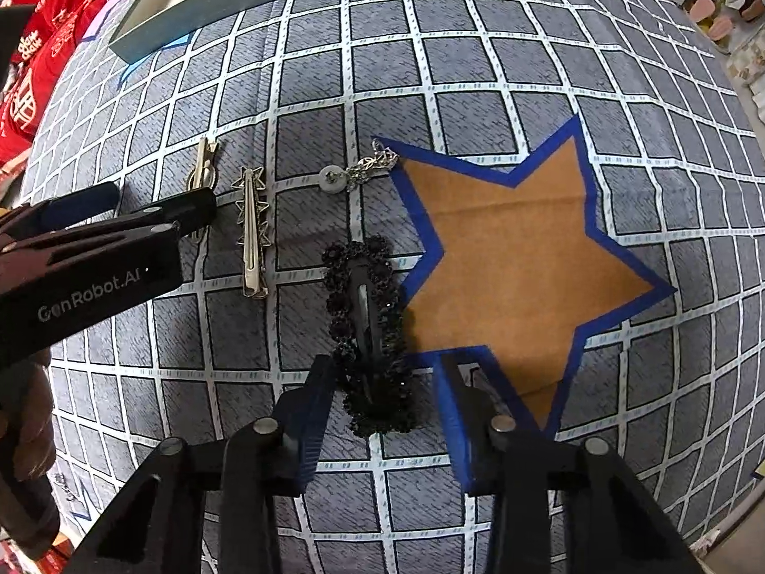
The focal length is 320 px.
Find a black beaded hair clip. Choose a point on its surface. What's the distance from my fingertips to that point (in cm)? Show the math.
Where the fingertips would meet: pixel (384, 372), depth ≈ 12.9 cm
Black beaded hair clip: pixel (362, 304), depth ≈ 12.4 cm
Ahead = object depth − fingertip depth = 12.4 − 12.9 = -0.5 cm
Right of the fingertips ≈ -0.9 cm
Down from the fingertips ≈ -2.8 cm
Straight-line distance = √(ahead² + right² + down²) = √((-0.5)² + (-0.9)² + (-2.8)²) = 3.0 cm
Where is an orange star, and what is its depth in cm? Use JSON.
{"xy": [517, 273], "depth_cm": 12.2}
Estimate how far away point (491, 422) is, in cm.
7.8
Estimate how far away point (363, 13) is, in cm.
14.2
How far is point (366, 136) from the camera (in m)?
0.134
